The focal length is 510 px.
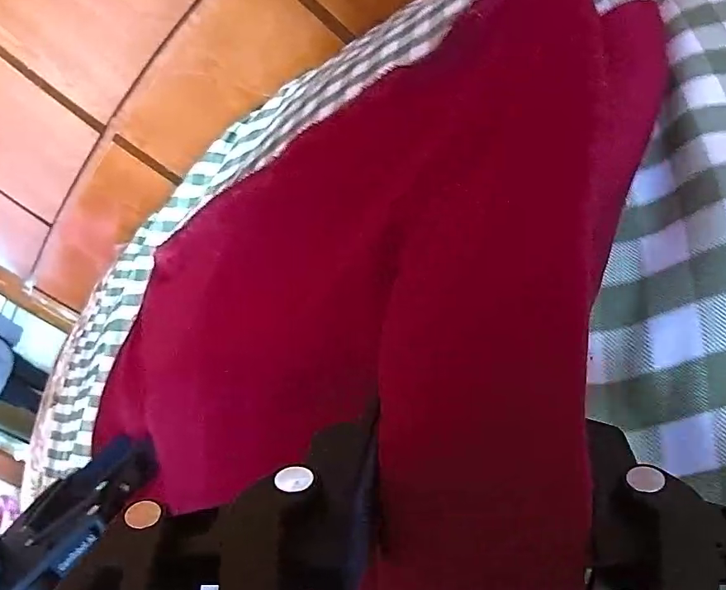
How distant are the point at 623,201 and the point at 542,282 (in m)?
0.06

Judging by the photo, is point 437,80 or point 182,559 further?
point 437,80

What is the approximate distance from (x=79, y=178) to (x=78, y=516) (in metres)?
0.73

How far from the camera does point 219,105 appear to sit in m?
0.62

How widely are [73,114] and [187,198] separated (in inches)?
11.81

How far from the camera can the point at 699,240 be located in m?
0.12

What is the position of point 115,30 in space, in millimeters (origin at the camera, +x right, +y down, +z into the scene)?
(-328, -315, 533)

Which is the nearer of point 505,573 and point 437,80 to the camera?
point 505,573

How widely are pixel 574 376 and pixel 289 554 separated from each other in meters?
0.06

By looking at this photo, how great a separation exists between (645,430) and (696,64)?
0.423 ft

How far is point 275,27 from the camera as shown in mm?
508

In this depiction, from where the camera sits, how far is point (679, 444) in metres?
0.10

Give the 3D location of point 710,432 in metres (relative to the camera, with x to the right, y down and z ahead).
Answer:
(0.079, 0.034, 0.098)

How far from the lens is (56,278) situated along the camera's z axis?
1.13 m

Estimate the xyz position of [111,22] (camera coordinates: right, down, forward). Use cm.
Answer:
(-33.1, -32.1, 52.3)

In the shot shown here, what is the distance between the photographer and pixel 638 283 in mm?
131

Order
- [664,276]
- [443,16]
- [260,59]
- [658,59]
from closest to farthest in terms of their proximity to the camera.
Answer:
[664,276] → [658,59] → [443,16] → [260,59]

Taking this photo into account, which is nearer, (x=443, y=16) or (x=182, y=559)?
(x=182, y=559)

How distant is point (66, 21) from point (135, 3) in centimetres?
12.5

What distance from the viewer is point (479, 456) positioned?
0.292 ft

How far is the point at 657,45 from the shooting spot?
152 millimetres

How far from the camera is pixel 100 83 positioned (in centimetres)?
60.9

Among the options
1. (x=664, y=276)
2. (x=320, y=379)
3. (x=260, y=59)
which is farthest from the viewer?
(x=260, y=59)
